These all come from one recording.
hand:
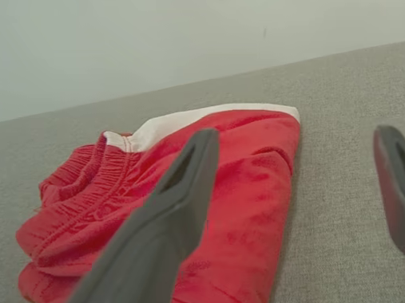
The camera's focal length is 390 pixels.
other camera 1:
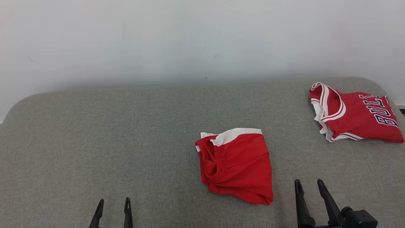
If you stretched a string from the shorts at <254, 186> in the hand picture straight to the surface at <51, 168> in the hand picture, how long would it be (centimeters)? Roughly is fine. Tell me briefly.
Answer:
Roughly 23 centimeters in a straight line.
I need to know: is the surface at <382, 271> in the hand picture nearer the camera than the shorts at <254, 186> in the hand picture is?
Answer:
Yes.
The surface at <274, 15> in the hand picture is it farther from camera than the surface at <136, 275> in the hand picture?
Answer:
Yes.
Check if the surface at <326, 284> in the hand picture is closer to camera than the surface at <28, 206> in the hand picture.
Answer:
Yes.
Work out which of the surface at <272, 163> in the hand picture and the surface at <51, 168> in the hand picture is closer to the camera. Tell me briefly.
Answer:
The surface at <272, 163> in the hand picture is nearer the lens.
